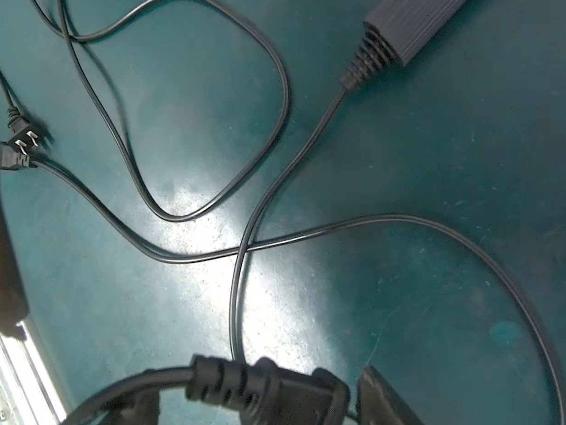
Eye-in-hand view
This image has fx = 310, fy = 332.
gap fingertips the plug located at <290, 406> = 1.2 cm
